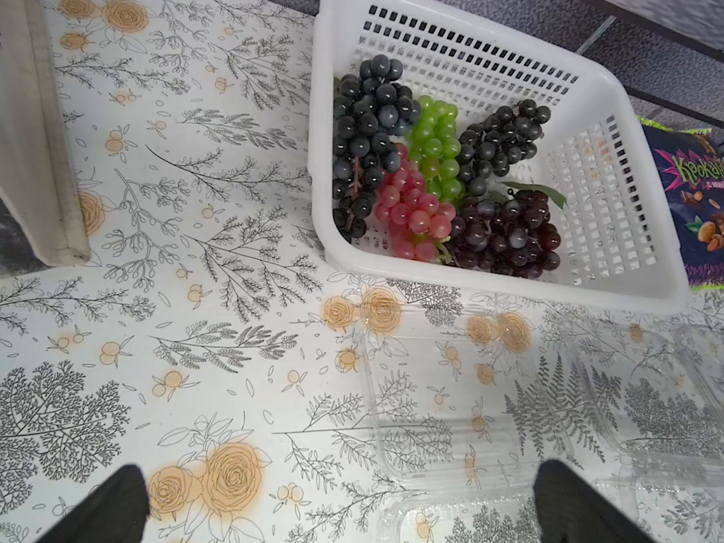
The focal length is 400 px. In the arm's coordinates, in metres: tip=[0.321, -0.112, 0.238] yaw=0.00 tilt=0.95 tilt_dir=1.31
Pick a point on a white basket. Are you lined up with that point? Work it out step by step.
White basket: at (474, 63)
Where the gripper would land if lowered straight down: (232, 459)
Offset right in the image ≈ 0.203 m
Offset up in the image ≈ 0.350 m
Image right, in the arm's axes = (cos(yaw), sin(yaw)) = (cos(0.00), sin(0.00)) = (1.000, 0.000)
Image up, in the arm's axes = (-sin(yaw), cos(yaw)) = (0.000, 1.000)
Move = offset right · image right + offset up · image up = 0.203 · (1.000, 0.000) + 0.350 · (0.000, 1.000) = (0.203, 0.350) m
Goal = tip + move = (0.321, -0.112) + (0.203, 0.350) = (0.524, 0.238) m
Distance to move = √(0.203² + 0.350²) = 0.405 m
Lined up (within 0.02 m)? 0.405 ≥ 0.02, so no
